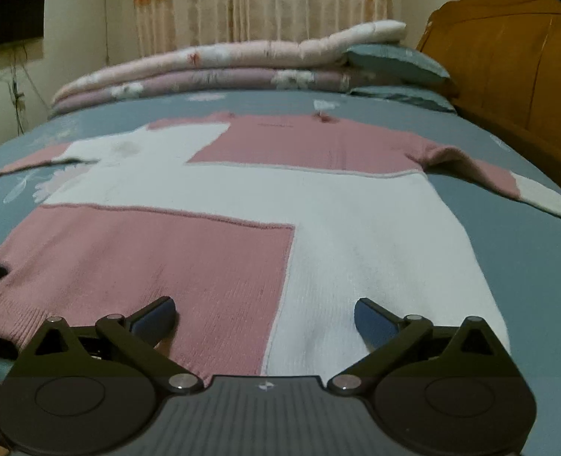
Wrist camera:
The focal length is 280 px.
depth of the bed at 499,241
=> 18.8 centimeters.
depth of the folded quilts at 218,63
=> 95.1 centimeters.
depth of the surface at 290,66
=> 93.1 centimeters.
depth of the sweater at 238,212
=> 21.5 centimeters.
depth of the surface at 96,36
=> 166.0 centimeters.
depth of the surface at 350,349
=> 12.1 centimeters.
